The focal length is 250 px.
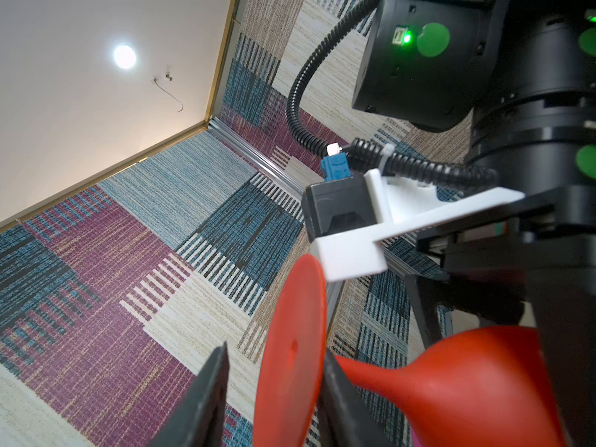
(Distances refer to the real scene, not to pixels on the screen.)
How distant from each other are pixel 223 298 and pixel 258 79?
56.5 cm

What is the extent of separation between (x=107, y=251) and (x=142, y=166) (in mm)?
239

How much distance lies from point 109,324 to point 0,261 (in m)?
0.194

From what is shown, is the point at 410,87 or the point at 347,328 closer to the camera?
the point at 410,87

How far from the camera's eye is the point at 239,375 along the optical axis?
466 millimetres

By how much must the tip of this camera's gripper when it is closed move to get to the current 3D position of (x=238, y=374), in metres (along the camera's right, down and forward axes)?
(-0.104, 0.215, 0.370)

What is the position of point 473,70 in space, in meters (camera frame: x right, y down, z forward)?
(0.086, -0.071, 0.132)

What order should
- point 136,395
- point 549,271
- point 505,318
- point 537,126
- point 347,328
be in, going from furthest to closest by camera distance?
point 347,328
point 136,395
point 505,318
point 537,126
point 549,271

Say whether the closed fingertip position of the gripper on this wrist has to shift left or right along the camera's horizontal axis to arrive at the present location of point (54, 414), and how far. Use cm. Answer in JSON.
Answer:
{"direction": "left", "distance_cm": 32.1}

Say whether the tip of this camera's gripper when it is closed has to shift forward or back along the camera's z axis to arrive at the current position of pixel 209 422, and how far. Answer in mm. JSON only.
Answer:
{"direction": "back", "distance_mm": 29}

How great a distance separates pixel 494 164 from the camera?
133mm

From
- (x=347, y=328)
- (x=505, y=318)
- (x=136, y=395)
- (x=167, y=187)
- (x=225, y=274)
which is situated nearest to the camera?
(x=505, y=318)

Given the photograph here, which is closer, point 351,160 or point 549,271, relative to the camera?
point 549,271

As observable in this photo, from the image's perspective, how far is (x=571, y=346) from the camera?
0.083 meters

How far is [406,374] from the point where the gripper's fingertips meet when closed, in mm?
56

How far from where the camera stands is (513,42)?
141 millimetres

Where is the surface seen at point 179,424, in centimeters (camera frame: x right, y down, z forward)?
(-2.9, 4.5, 5.8)

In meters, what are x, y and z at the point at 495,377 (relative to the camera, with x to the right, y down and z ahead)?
(0.071, 0.052, 0.100)

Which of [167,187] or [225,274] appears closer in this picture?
[225,274]

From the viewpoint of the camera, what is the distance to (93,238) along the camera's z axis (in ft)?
1.469

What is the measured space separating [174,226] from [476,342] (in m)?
0.568

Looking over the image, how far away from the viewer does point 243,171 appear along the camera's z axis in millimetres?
789

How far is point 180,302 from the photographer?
473mm

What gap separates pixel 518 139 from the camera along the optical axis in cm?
12.5

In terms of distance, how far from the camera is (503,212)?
0.362 feet

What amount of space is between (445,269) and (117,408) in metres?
0.466

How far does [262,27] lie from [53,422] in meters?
0.813
